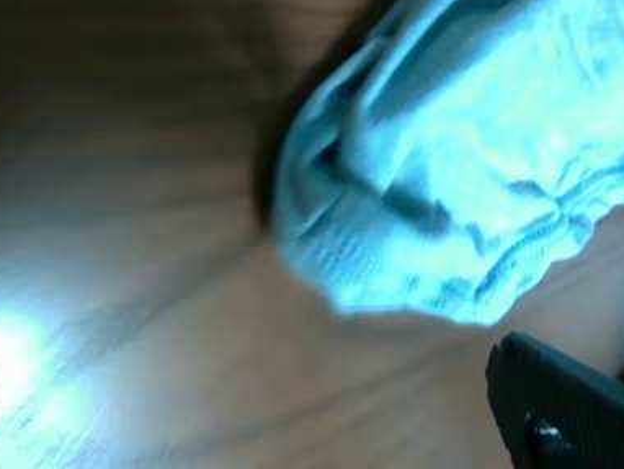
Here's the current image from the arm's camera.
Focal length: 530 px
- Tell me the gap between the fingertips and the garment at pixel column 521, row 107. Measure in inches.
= 5.2
